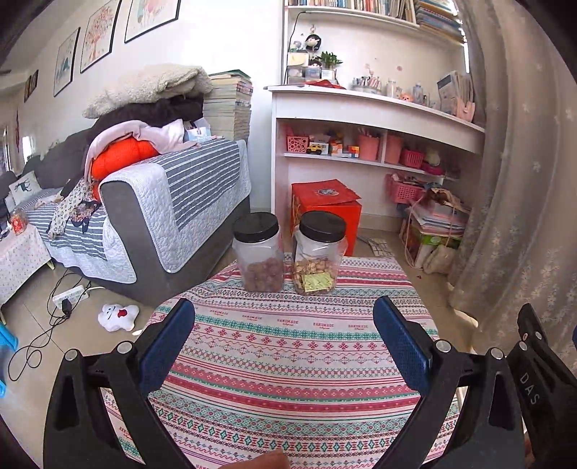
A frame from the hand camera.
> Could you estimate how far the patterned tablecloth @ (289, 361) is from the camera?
13.5 inches
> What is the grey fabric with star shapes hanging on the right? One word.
Curtain
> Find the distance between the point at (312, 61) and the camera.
34.4 inches
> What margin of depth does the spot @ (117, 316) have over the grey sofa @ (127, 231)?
3.4 inches
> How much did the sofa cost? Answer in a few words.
Can't tell from the photo
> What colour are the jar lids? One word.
Black
